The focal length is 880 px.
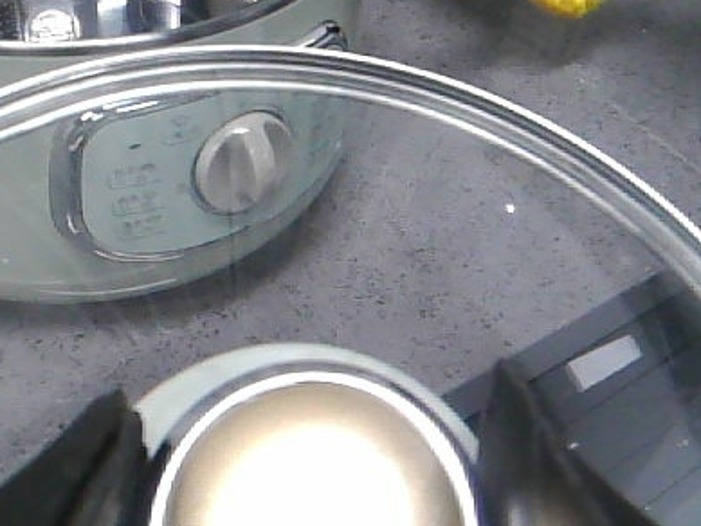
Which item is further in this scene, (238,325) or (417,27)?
(417,27)

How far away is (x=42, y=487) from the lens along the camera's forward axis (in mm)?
90

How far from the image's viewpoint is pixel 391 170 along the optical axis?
1.484 feet

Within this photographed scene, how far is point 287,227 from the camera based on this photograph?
41.3cm

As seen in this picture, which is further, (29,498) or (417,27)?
(417,27)

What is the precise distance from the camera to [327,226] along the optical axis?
419 millimetres

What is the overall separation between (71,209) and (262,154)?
69 mm

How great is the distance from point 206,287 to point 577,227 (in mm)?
186

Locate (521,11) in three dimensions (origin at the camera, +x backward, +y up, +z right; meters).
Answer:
(-0.558, 0.157, 0.107)

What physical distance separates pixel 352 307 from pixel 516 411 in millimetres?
274

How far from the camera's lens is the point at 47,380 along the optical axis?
1.116 ft

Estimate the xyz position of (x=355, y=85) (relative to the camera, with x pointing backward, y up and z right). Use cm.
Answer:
(-20.9, 4.2, 0.1)

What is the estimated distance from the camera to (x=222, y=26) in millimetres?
283

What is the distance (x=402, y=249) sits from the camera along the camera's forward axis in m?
0.42

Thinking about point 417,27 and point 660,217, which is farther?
point 417,27

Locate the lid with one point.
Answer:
(653, 290)

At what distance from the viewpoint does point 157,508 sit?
4.06 inches

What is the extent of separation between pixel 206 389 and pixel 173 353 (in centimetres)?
25.0
